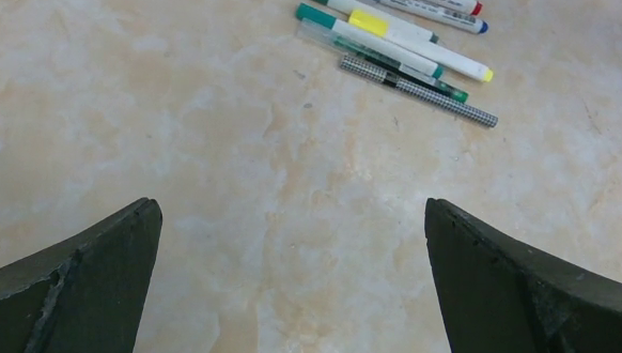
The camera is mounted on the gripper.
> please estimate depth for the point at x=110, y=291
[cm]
10.9 cm.
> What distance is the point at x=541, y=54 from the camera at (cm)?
39.3 cm.
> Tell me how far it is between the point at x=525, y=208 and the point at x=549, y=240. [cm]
2.9 cm.
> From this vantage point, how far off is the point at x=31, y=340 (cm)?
7.6 cm.
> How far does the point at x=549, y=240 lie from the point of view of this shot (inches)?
14.0 in.
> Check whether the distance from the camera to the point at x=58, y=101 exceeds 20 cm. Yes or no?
Yes.
